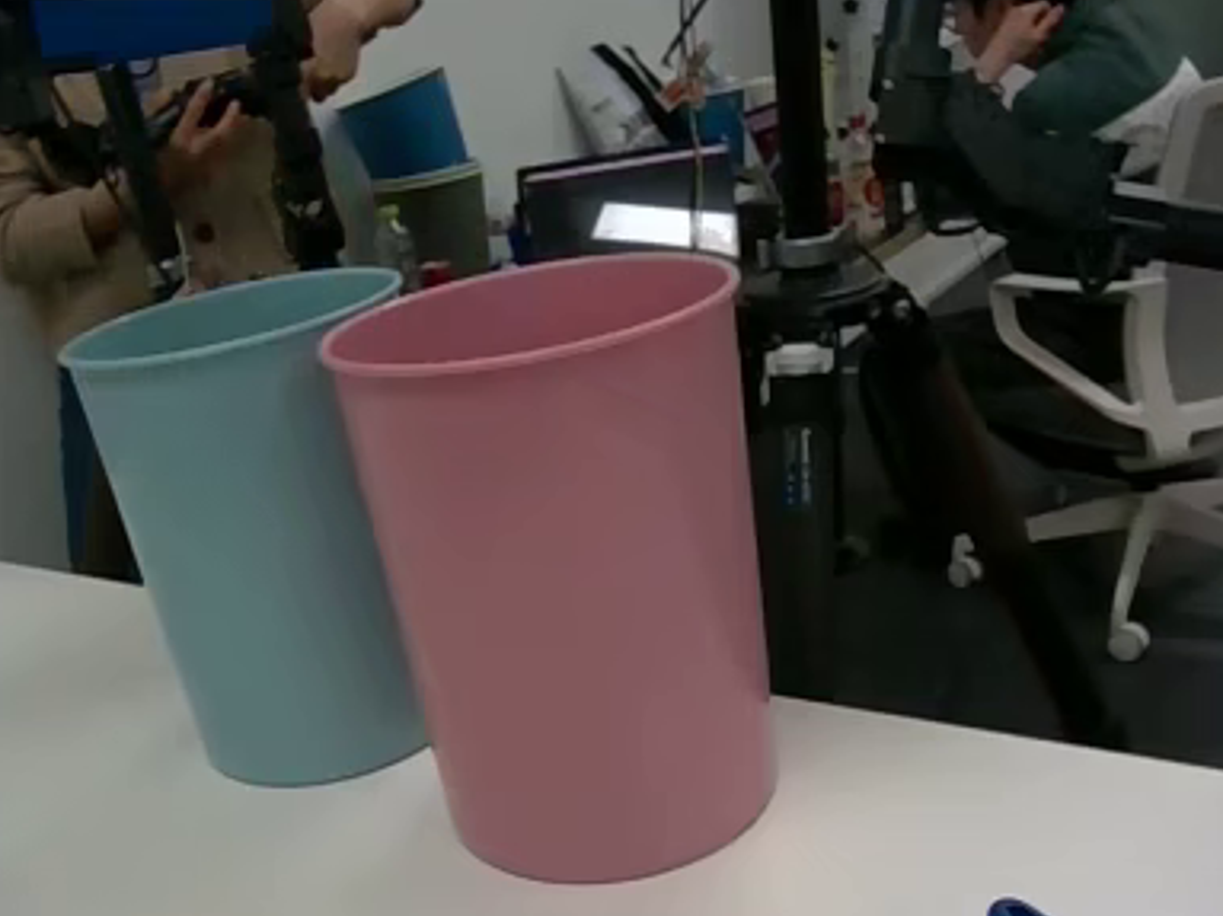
Would the robot find the pink bin at (566, 534) narrow enough for its fingers, which open to 3 inches?
(a) Yes
(b) No
Answer: b
which direction does the blue bin at (231, 470) have to move sideways to be centered in the pic?
(a) right
(b) left
Answer: a
Given that the blue bin at (231, 470) won't move, must the pink bin at (566, 534) go left or right to reach it?
(a) left
(b) right
Answer: a
